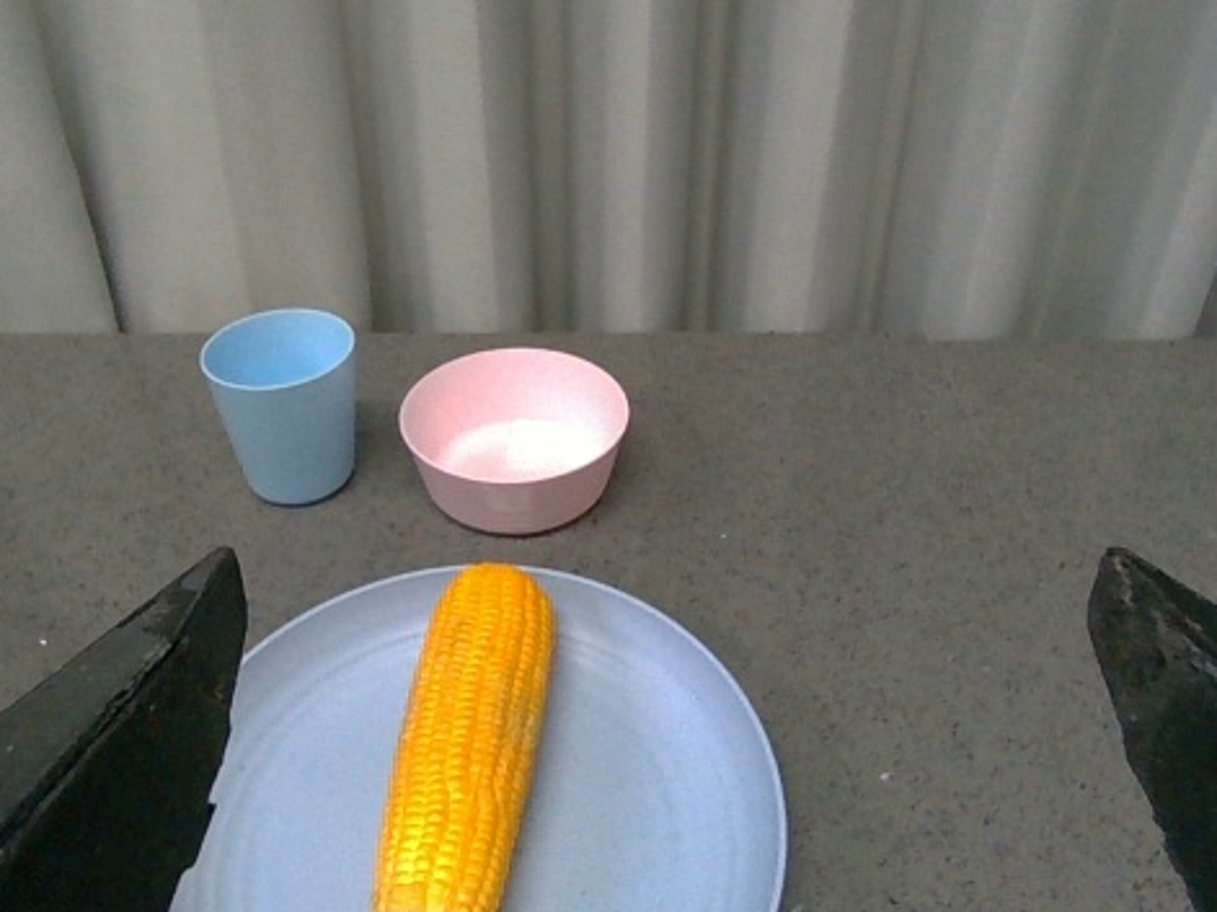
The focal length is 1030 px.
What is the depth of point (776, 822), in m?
0.355
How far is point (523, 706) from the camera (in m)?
0.382
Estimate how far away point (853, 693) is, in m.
0.436
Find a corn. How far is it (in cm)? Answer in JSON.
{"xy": [468, 742], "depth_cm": 35.8}
